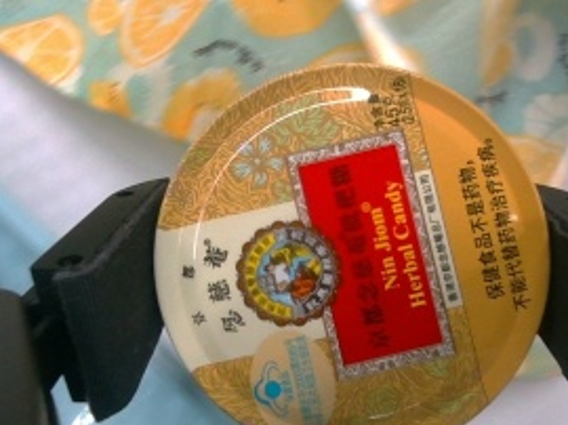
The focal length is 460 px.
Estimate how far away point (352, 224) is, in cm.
7.4
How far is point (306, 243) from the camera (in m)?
0.07
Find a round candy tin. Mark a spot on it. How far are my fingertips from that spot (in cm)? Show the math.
Where the fingertips would meet: pixel (331, 232), depth ~ 10.8 cm
Round candy tin: pixel (352, 230), depth ~ 7.4 cm
Ahead = object depth - fingertip depth = 7.4 - 10.8 = -3.4 cm
Right of the fingertips ~ 0.2 cm
Down from the fingertips ~ 0.1 cm
Straight-line distance = sqrt(ahead**2 + right**2 + down**2) = sqrt((-3.4)**2 + 0.2**2 + 0.1**2) = 3.4 cm
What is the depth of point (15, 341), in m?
0.06
